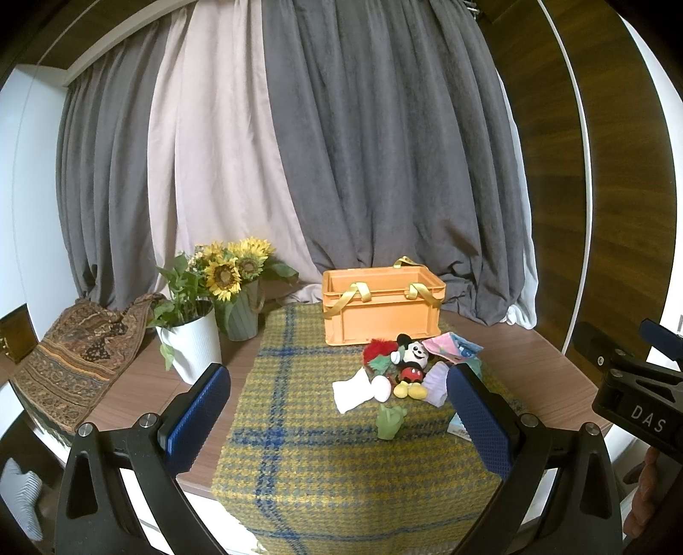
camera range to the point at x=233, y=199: 70.6 centimetres
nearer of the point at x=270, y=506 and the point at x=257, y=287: The point at x=270, y=506
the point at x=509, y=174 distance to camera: 53.3 centimetres
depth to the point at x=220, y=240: 71.6 centimetres
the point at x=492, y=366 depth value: 49.6 centimetres
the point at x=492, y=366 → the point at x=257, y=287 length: 61.4 centimetres
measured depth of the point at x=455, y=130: 56.1 centimetres
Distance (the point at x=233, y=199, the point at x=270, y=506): 75.2 centimetres
